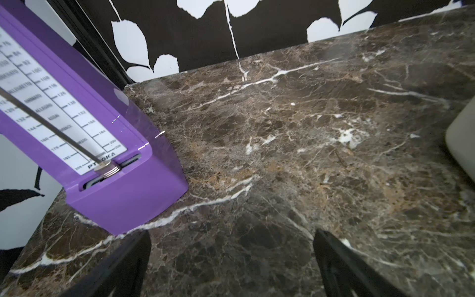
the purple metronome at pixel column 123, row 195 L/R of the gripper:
Left.
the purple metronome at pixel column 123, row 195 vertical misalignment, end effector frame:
Down by 3 cm.
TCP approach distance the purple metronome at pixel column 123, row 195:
6 cm.
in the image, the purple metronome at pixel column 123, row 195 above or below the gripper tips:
Above.
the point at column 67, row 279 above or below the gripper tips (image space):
Below.
